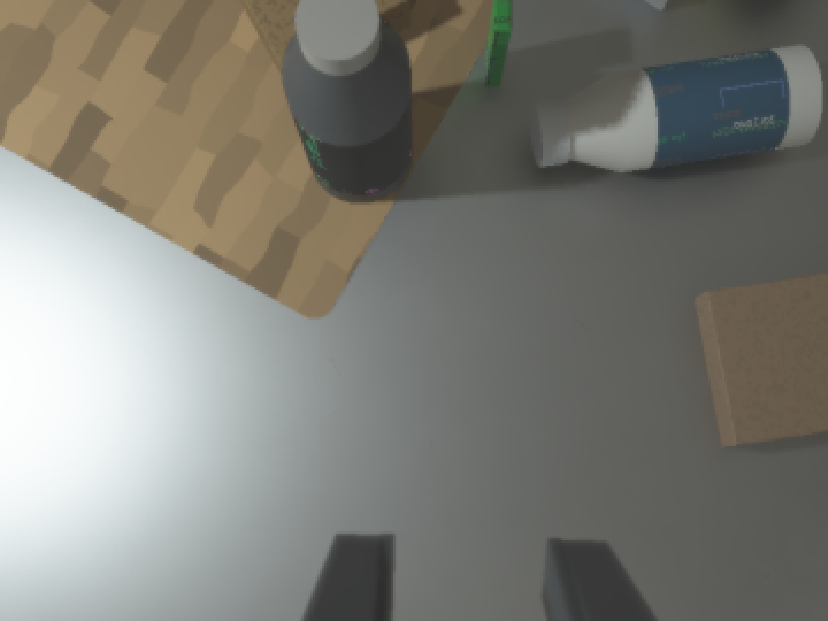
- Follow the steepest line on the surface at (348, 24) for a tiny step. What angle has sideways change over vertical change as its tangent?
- 90°
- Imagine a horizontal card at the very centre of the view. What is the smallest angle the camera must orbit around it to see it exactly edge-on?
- 80°
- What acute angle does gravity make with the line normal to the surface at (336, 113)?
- 65°
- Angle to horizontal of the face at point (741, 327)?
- 0°
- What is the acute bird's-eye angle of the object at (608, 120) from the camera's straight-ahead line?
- 83°
